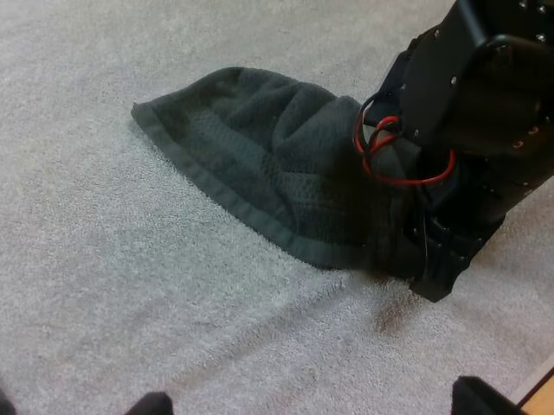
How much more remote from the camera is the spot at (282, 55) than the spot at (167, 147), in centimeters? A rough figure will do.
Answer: 8 centimetres
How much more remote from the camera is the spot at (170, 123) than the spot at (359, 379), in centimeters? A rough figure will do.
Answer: 11 centimetres
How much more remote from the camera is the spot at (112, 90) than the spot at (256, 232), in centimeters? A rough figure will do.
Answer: 7 centimetres
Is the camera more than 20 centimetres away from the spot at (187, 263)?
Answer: Yes
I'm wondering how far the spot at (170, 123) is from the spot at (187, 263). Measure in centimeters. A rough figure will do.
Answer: 15 centimetres
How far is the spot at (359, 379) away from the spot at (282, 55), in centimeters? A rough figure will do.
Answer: 35 centimetres
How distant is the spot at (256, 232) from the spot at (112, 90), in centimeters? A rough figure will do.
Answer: 21 centimetres
